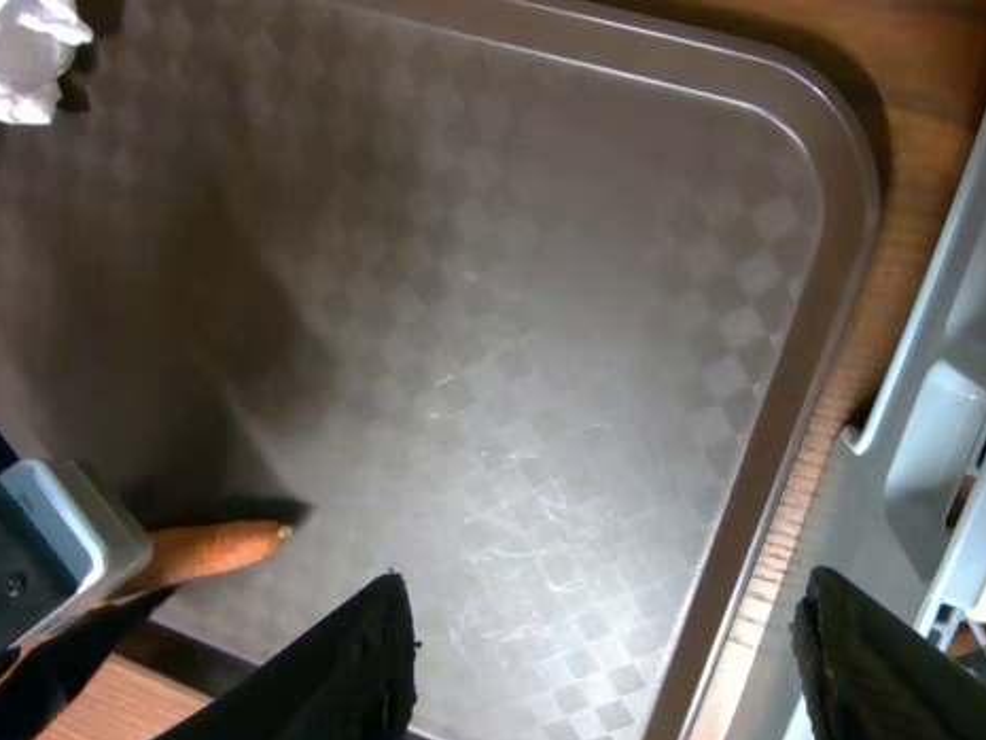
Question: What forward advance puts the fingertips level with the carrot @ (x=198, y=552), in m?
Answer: about 0.130 m

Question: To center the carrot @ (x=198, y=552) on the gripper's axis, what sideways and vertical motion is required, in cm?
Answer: left by 14.7 cm; down by 9.2 cm

